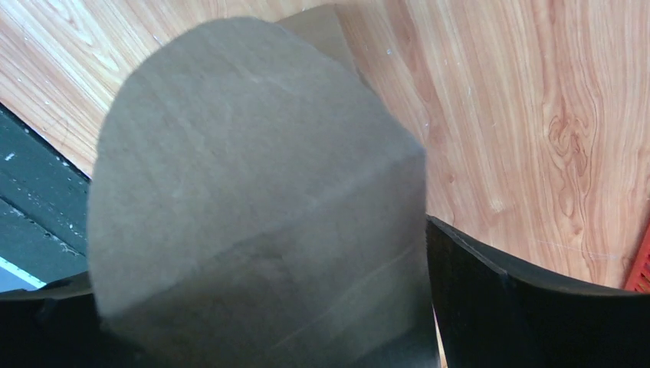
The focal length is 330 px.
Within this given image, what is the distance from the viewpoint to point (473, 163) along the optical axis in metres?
0.294

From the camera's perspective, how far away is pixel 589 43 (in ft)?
0.804

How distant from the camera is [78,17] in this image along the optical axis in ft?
0.662

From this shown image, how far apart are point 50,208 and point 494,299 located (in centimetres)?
32.8

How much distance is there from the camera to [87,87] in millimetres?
224

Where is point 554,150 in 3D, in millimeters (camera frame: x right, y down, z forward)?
(212, -29, 296)

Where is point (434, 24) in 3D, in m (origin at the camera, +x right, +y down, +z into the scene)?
(0.078, -0.109, 0.226)

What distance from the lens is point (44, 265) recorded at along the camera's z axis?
0.297 m

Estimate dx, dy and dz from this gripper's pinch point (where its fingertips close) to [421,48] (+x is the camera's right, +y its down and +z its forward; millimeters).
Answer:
(77, -113, 85)

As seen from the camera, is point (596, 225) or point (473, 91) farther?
point (596, 225)

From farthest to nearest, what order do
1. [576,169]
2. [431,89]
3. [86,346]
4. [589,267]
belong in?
[589,267], [576,169], [431,89], [86,346]

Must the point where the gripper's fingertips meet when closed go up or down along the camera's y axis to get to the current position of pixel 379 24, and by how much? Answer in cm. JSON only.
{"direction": "up", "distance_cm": 12.5}

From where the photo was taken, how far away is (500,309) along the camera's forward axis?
0.074 meters

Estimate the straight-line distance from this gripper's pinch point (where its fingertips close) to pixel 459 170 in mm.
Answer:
199

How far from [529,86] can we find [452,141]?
0.071 metres

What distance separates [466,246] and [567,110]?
0.830 feet

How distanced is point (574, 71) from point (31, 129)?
413 mm

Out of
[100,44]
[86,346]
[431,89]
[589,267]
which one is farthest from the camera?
[589,267]

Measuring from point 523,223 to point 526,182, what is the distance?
0.181ft

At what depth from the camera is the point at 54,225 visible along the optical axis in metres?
0.277

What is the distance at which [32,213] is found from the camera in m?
0.268

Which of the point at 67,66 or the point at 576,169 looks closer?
the point at 67,66

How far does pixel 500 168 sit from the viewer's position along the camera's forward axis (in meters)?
0.300

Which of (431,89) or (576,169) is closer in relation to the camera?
(431,89)

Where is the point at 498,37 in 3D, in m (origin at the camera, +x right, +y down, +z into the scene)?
(0.128, -0.105, 0.236)

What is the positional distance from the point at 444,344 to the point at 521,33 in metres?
0.230

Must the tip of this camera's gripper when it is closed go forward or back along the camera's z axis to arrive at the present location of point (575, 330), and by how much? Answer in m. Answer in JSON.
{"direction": "back", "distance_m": 0.096}
